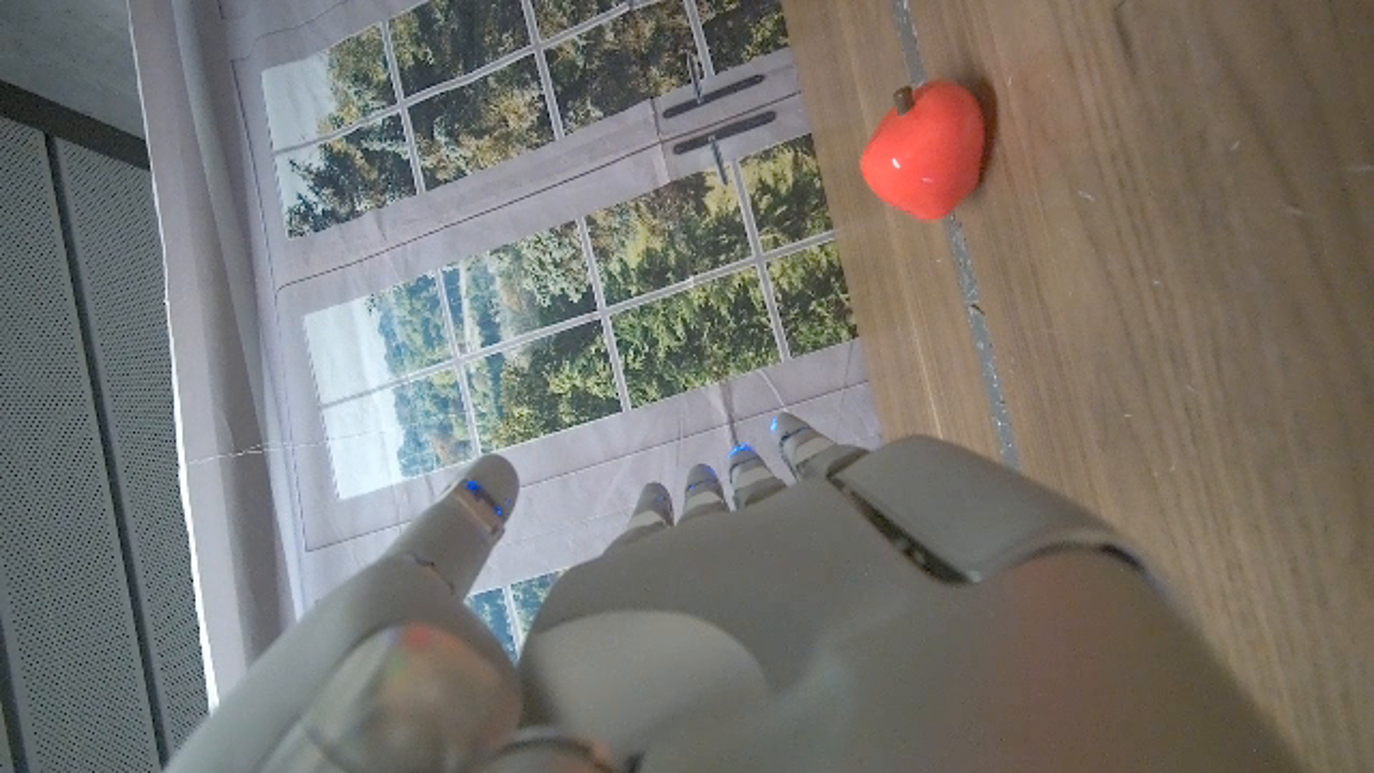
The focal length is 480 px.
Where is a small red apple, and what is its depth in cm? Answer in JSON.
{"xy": [928, 147], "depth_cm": 23.9}
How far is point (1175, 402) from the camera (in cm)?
17.1
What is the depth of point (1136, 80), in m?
0.159
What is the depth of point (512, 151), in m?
0.613
